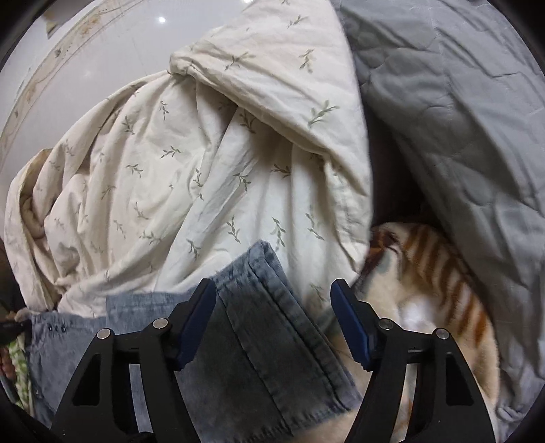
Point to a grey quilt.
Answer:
(460, 119)

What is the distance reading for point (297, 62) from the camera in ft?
0.361

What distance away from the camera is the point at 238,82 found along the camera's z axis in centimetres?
11.7

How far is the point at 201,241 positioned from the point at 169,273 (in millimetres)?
51

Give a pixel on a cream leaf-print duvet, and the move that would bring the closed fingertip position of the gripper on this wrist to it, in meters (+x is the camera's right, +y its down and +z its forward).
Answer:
[191, 164], offset (-0.076, -0.096, 0.052)

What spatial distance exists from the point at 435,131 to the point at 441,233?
0.092 m

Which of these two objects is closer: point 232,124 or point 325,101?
point 325,101

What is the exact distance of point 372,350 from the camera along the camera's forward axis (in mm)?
61

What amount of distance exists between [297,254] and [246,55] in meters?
0.157

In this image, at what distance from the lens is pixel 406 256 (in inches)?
6.54

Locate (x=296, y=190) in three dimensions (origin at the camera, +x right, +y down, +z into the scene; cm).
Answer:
(1.9, -2.7, 15.2)

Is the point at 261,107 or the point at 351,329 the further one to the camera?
the point at 261,107

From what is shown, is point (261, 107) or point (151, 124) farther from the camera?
point (151, 124)

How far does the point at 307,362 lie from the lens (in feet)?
0.459

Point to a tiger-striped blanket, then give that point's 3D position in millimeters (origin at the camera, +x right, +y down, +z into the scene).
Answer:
[433, 273], at (140, 39, 138)

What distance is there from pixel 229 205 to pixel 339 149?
0.105 m

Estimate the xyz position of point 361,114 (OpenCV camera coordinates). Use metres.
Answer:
(0.063, -0.079, 0.120)

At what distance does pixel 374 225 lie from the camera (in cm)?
19.7

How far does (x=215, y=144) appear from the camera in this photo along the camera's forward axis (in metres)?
0.168

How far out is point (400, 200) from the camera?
0.177 meters

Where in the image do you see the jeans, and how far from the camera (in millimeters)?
(269,327), 156 millimeters
